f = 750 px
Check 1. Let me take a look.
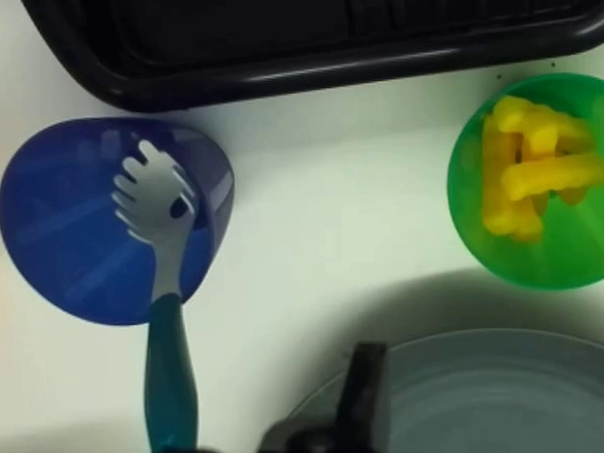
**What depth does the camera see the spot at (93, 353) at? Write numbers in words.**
Forty centimetres.

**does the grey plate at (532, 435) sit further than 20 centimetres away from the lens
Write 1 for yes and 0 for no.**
1

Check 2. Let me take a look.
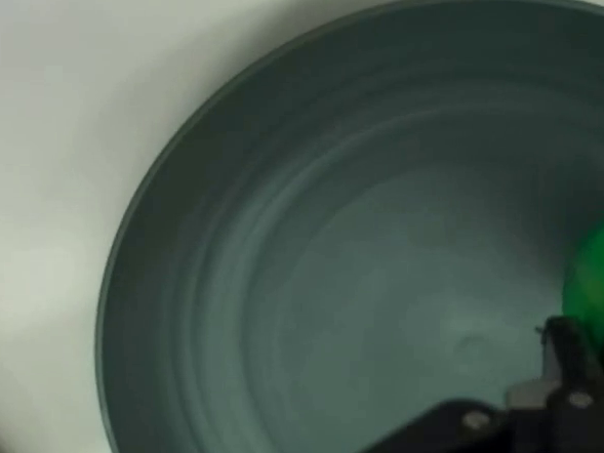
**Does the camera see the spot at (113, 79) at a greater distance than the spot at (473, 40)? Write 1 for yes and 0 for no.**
1

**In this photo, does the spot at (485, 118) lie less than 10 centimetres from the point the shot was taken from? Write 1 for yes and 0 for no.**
0

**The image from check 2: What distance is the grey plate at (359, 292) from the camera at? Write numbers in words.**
Twenty-seven centimetres.

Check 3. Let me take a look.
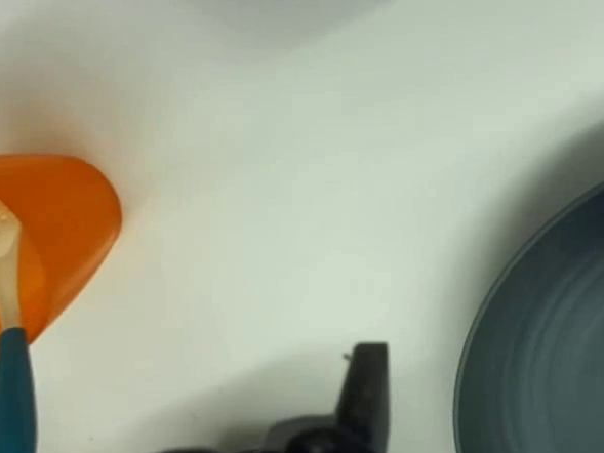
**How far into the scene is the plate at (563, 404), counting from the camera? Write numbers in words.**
Thirty-three centimetres.

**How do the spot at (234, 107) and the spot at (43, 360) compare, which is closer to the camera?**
The spot at (234, 107).

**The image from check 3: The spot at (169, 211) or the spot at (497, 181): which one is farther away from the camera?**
The spot at (169, 211).

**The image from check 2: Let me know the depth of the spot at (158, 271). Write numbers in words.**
Twenty-six centimetres.

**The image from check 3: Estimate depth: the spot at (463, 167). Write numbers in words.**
Thirty-two centimetres.

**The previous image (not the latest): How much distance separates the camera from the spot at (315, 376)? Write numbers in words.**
Twenty-eight centimetres.

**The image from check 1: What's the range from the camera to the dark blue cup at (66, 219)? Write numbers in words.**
Thirty-three centimetres.

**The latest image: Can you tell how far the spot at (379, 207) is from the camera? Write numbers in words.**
Thirty-three centimetres.

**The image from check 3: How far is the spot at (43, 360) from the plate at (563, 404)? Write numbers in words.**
Twenty-six centimetres.

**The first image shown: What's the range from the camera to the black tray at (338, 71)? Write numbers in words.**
Thirty-one centimetres.

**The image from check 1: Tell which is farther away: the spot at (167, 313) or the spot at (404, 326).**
The spot at (404, 326).

